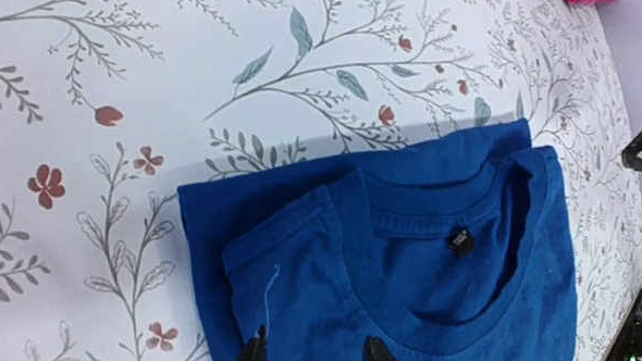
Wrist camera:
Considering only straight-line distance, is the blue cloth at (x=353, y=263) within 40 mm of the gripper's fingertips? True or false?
false

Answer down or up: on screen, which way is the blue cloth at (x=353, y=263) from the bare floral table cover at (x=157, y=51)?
down

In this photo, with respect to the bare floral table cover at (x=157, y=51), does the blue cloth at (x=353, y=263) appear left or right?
right

